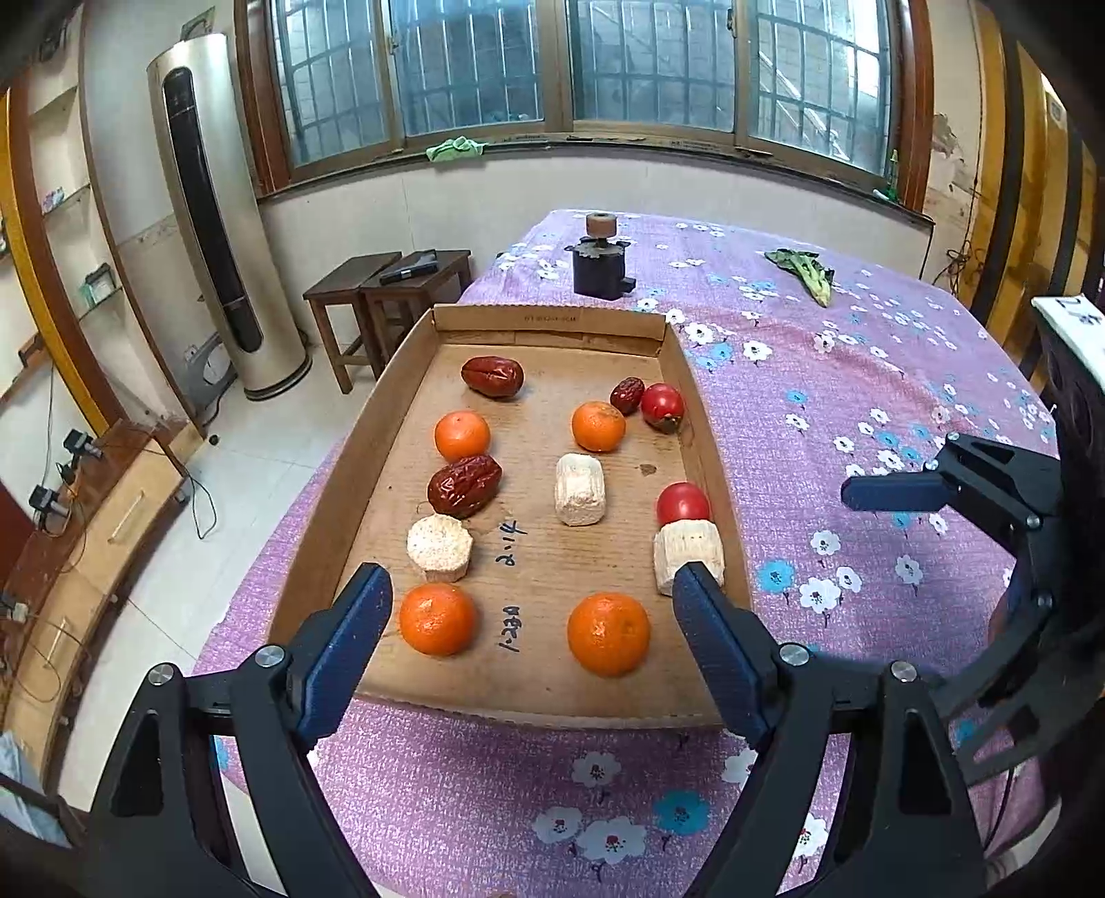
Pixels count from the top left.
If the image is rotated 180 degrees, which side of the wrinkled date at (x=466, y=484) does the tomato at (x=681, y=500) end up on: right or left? Left.
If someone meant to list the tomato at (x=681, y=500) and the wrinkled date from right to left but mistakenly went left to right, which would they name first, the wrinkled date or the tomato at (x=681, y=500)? The wrinkled date.
